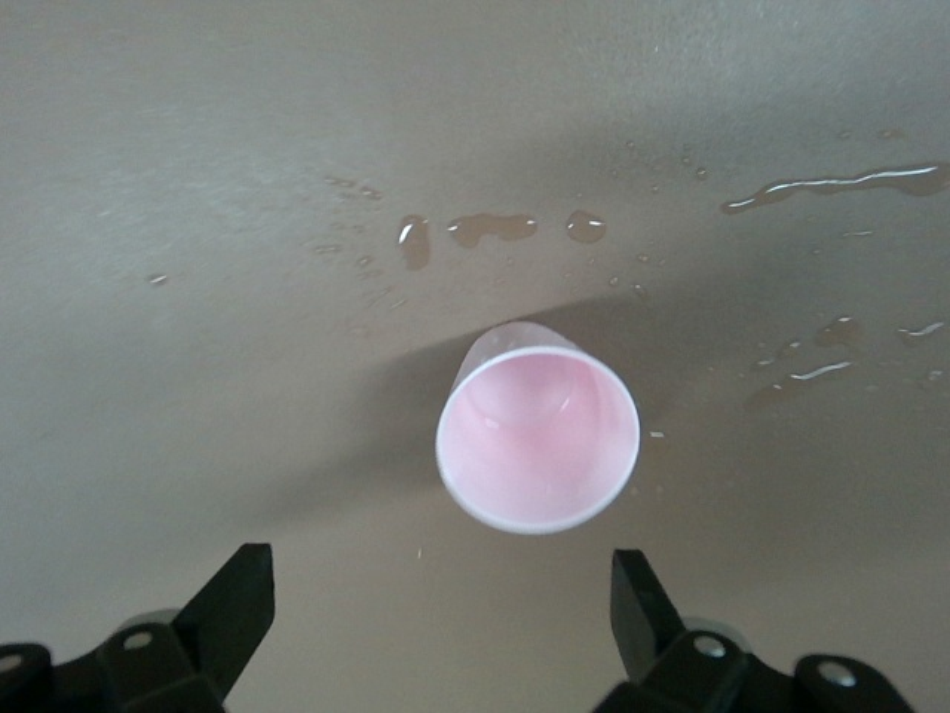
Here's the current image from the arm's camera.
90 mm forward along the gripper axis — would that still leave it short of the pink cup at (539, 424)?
Yes.
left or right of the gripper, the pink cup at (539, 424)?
Right.
